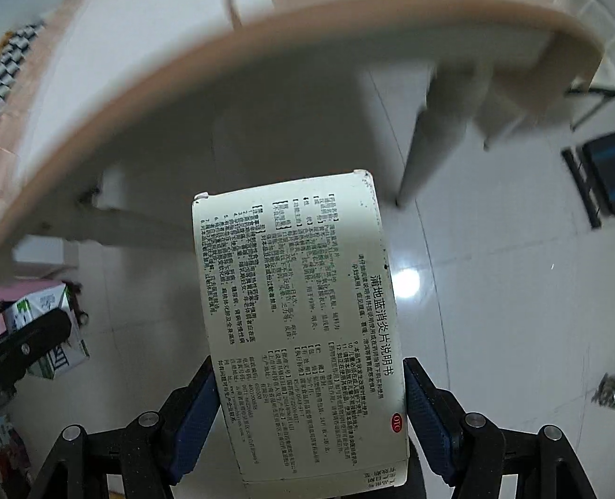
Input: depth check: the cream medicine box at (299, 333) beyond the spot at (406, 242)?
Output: no
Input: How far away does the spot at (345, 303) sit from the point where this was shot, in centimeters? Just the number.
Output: 10.7
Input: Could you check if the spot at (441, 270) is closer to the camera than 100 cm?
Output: yes
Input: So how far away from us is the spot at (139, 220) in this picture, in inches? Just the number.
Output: 19.9
